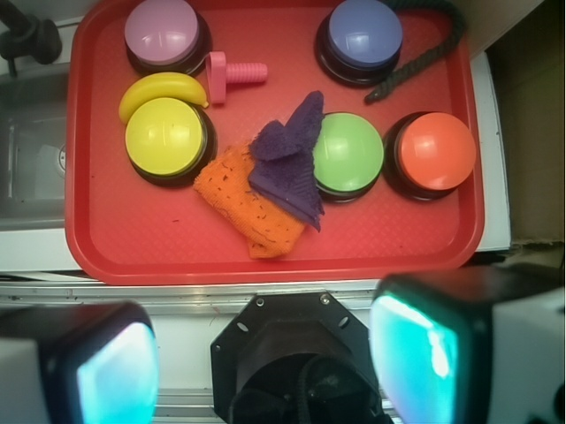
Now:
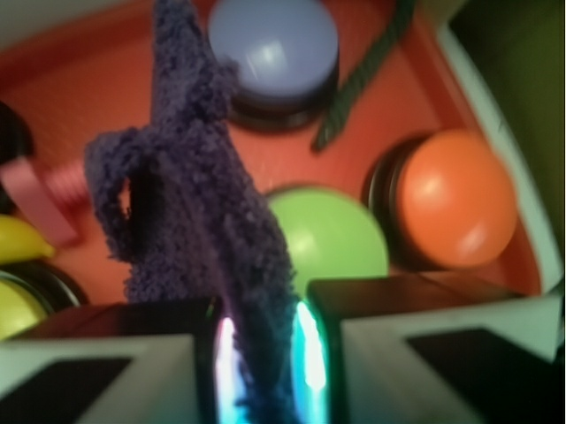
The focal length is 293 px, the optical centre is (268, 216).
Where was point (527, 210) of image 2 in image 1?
[490, 193]
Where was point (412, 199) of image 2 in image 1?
[407, 143]
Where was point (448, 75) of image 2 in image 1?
[467, 87]
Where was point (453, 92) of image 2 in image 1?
[465, 98]
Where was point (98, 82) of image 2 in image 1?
[257, 23]
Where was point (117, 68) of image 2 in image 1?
[270, 18]
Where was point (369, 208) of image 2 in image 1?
[384, 144]
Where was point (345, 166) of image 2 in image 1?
[380, 119]
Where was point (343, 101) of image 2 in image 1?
[393, 80]
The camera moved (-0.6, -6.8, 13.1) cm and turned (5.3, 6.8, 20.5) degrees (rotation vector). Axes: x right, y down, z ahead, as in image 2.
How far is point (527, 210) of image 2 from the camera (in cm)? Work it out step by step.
Match in image 1: (490, 193)
Lens distortion: too large to triangulate
Depth ~ 19.8 cm
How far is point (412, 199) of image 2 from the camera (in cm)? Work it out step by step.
Match in image 1: (407, 143)
Lens distortion: small
With the camera's turn undone = (407, 143) rotated by (-5.3, -6.8, -20.5) degrees = (337, 138)
Shift in x = 337 - 412 = -75 px
Pixels from centre = 337 - 268 = 69 px
Depth = (focal length * move right - pixels from centre * move ahead) / shift = (293 * (-0.6) - 69 * 13.1) / (-75) = (-175.8 - 903.9) / (-75) = -1079.7 / (-75) = 14.4 cm
